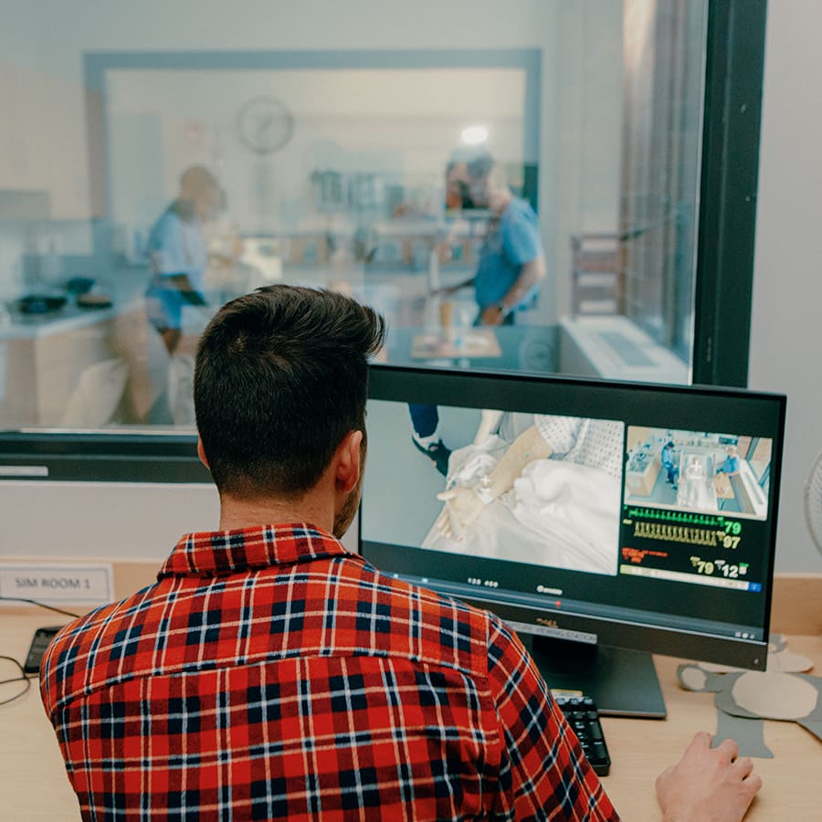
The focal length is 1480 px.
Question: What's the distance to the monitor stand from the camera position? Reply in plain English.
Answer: The camera is separated from the monitor stand by 1.86 m.

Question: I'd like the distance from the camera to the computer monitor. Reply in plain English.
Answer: The distance between the lens and the computer monitor is 1.80 m.

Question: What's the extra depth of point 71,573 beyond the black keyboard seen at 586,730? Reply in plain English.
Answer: The front-to-back separation from the black keyboard seen at 586,730 back to point 71,573 is 0.42 m.

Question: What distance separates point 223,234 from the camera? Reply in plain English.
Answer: The camera sees point 223,234 at a depth of 2.49 m.

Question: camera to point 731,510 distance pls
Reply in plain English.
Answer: The photo places point 731,510 at a depth of 1.73 m.

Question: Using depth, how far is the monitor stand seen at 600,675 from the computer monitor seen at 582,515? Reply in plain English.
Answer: As the crow flies, the monitor stand seen at 600,675 to the computer monitor seen at 582,515 is 0.22 m.

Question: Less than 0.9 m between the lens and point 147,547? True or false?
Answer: false

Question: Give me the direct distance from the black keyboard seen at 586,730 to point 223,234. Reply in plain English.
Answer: Straight-line distance, the black keyboard seen at 586,730 to point 223,234: 1.15 m.

